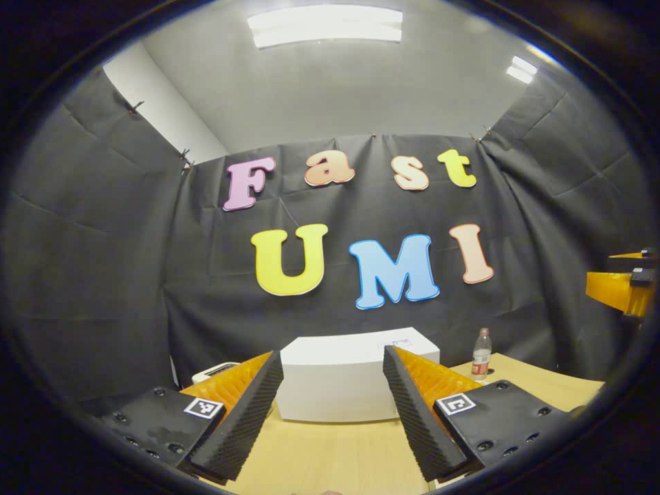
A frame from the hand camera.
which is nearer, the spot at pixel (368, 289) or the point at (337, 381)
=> point at (337, 381)
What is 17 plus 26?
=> 43
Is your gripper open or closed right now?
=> It's open.
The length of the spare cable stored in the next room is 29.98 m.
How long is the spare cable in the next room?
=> The spare cable is 29.98 m long.
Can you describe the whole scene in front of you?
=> I see a light wooden table with a white box-shaped object in the middle and a clear bottle to its right. Behind it, dark cloth hangs on the walls with colorful letters spelling "Fast UMI". My two gripper jaws reach in from the bottom, and bright lights show on the ceiling.
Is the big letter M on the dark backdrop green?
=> No, it's blue.
